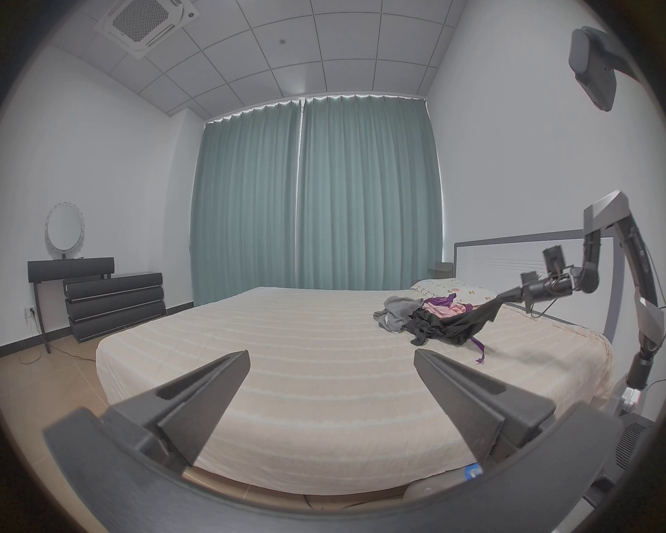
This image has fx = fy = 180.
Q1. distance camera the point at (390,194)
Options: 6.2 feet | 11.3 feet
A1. 6.2 feet

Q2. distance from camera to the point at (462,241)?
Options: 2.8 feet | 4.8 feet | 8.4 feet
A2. 4.8 feet

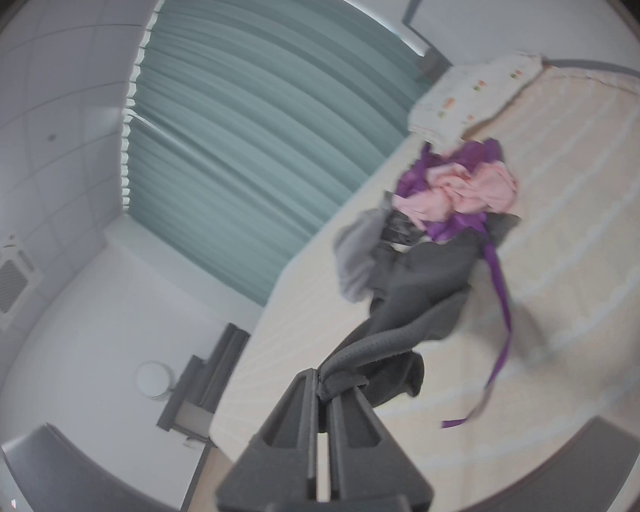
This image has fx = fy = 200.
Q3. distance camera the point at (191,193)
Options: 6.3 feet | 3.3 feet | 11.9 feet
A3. 6.3 feet

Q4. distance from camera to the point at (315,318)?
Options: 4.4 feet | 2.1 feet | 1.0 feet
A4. 2.1 feet

